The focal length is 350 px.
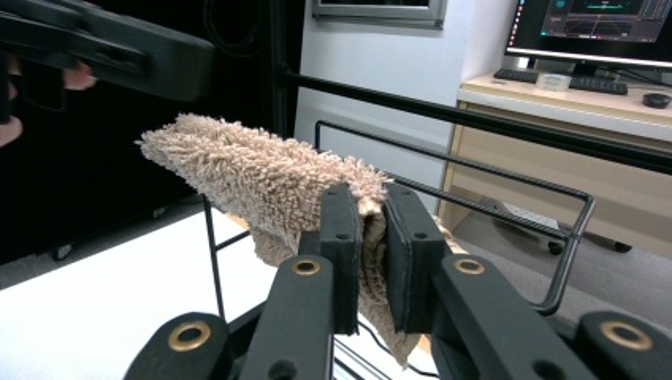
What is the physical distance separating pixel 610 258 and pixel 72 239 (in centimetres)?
229.9

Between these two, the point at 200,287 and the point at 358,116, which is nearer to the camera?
the point at 200,287

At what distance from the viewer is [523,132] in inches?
34.82

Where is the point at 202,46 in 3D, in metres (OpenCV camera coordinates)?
(-0.055, -0.059, 0.142)

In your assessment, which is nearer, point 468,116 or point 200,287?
point 200,287

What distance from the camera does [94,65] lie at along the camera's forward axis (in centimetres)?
13.5

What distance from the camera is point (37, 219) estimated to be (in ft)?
4.12

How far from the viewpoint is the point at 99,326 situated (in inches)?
15.87

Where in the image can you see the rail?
(477, 163)

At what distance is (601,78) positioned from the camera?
134.5cm

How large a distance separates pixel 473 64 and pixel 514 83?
169mm

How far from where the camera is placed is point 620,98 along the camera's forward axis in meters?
1.09

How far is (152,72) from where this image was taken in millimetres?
137

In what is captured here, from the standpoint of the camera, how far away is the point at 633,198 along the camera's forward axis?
1.06 m

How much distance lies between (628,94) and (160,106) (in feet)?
5.62

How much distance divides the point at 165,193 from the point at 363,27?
115.2cm

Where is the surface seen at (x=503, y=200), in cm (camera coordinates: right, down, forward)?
(64.7, 4.1, 132.4)
